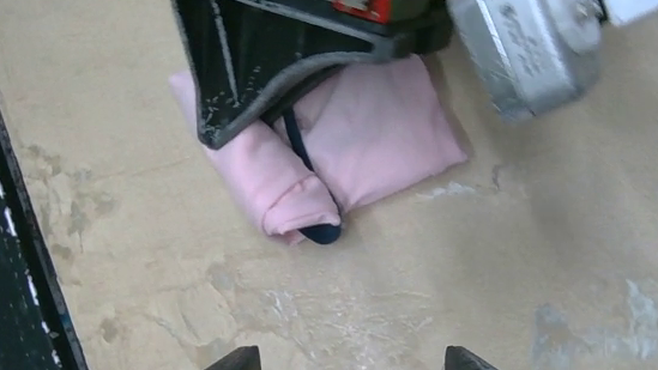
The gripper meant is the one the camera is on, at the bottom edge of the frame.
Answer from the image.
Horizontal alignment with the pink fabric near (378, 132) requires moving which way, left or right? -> From what I can see, right.
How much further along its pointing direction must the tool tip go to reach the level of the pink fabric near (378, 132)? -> Around 12.9 cm to go.
